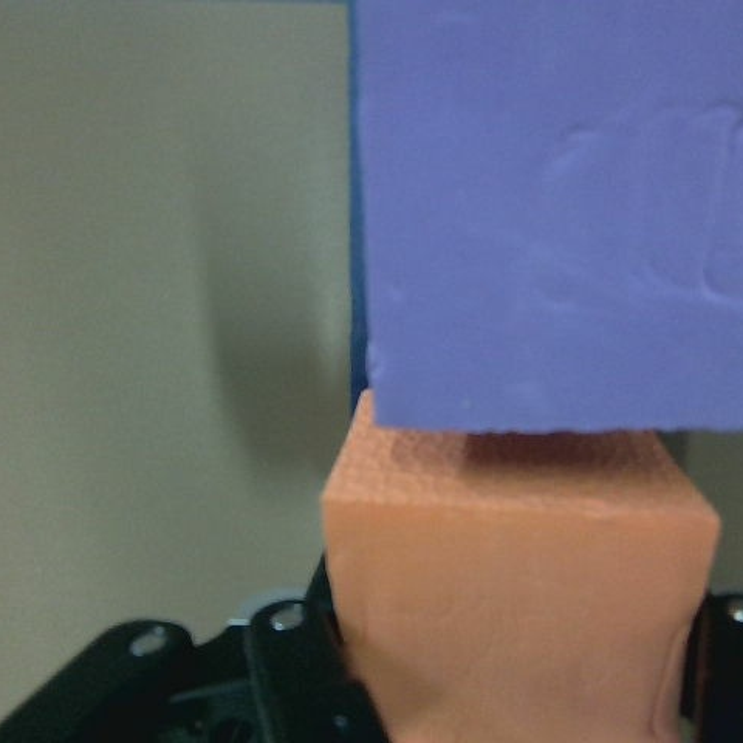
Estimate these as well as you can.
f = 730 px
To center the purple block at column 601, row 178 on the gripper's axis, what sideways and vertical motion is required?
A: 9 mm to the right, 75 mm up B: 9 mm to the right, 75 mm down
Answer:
A: 9 mm to the right, 75 mm up
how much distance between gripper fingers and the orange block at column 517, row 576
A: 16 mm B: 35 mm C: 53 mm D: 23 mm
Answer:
C: 53 mm
